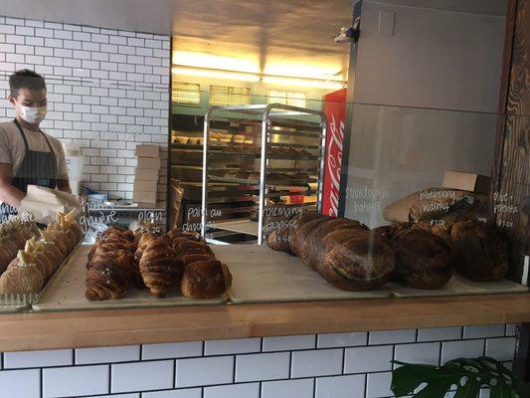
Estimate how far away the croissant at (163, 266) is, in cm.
91.4
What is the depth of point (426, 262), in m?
1.058
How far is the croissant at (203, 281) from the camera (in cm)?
92.9
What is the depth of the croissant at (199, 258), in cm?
98.5
